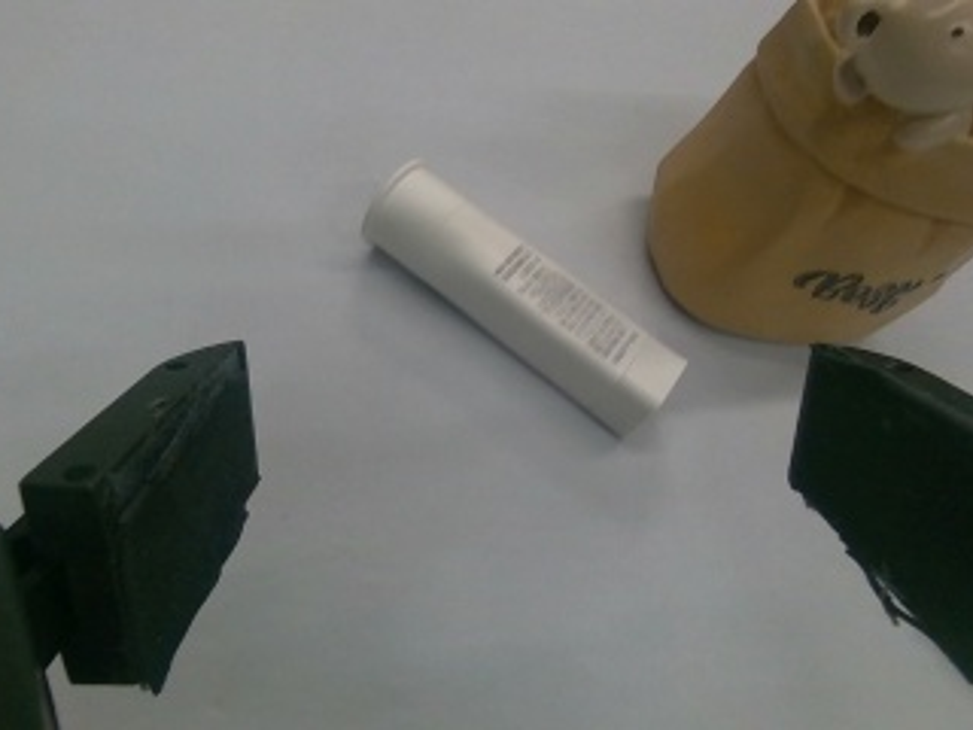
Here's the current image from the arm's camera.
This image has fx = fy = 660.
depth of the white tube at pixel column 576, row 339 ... 165mm
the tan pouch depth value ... 162mm
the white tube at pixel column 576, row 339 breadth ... 25mm
